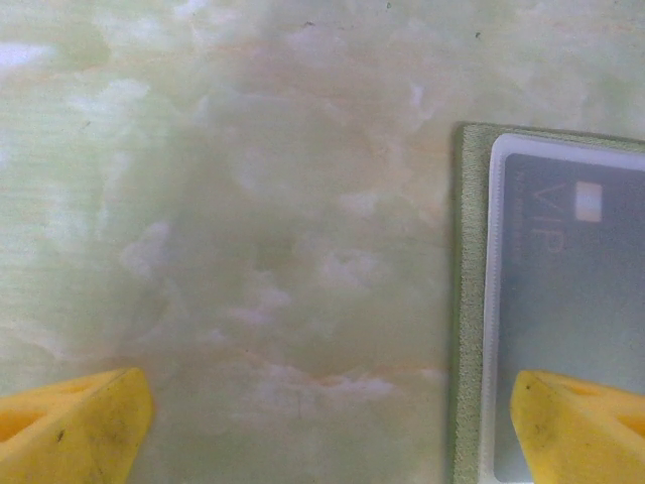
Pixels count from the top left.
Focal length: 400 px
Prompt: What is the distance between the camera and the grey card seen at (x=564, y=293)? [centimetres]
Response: The depth is 11.4 cm.

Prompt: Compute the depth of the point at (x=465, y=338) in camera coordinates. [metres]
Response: It's about 0.108 m away.

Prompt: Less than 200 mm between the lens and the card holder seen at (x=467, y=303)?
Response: yep

